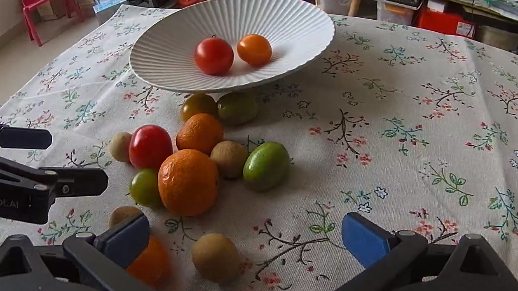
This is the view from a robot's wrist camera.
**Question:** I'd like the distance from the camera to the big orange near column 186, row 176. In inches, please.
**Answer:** around 7.0 inches

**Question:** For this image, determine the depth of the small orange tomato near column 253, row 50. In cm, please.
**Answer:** around 29.0 centimeters

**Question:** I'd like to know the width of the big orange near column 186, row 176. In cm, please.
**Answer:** around 3.7 centimeters

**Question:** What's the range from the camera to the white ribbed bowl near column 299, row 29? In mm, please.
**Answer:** around 310 millimeters

